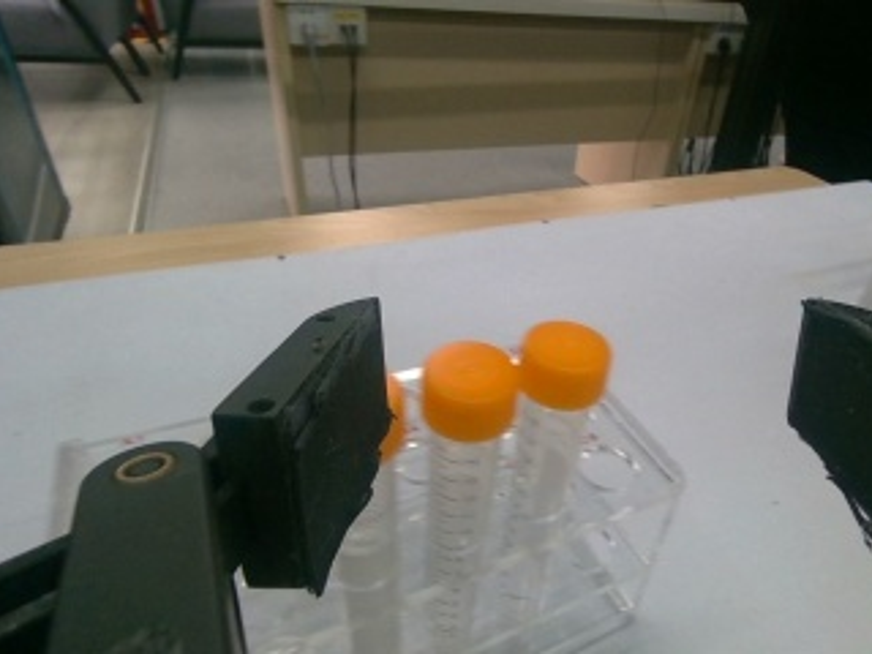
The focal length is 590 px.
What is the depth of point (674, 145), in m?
1.846
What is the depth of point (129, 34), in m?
3.152
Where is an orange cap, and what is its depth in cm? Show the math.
Position in the image: (470, 371)
Endpoints: (470, 341), (470, 440)
Size in the image = 440 - 341 = 99 px
True size ≈ 2.1 cm
Distance = focal length * true size / size in the image = 590 * 2.1 / 99 = 12.5 cm
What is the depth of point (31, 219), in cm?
134.3
